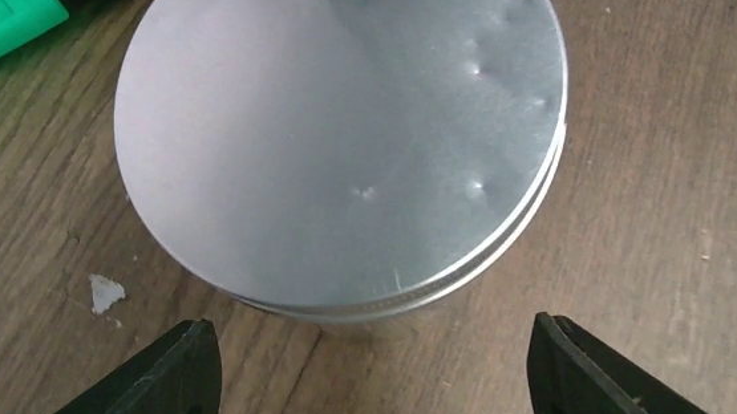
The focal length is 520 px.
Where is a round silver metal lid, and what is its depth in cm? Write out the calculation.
Pixel: (341, 116)
Endpoints: (116, 119), (565, 95)
Span in pixels = √((565 - 116)² + (119 - 95)²) = 450 px
True span ≈ 8.1 cm
Depth = focal length × true span / span in pixels = 520 × 8.1 / 450 = 9.4 cm
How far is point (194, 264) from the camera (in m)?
0.086
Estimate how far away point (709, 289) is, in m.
0.176
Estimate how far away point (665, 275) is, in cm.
17.9
